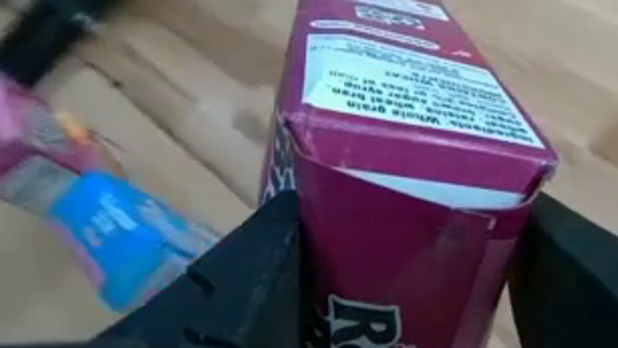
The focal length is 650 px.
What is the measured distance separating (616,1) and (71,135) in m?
0.396

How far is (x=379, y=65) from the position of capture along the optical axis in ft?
0.370

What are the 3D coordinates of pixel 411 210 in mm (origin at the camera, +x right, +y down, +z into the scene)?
(14, 5, 91)

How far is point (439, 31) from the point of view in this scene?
0.140 meters

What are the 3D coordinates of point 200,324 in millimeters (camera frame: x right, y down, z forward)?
(-10, 14, 65)

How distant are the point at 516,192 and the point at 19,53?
0.656 metres

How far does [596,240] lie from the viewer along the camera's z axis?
82 millimetres

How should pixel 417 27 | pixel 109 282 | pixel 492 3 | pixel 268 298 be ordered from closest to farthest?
1. pixel 268 298
2. pixel 417 27
3. pixel 109 282
4. pixel 492 3

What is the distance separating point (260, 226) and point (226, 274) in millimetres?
15

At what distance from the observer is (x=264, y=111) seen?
0.539 meters

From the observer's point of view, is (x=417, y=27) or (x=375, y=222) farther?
(x=417, y=27)

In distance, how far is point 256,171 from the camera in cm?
52.2

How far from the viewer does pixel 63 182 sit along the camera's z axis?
16.89 inches

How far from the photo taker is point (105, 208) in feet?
1.123

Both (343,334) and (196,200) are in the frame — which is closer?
(343,334)

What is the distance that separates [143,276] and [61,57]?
0.416 m

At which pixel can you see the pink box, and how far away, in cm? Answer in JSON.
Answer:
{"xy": [389, 226], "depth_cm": 9.2}

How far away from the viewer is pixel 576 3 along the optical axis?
0.454 m
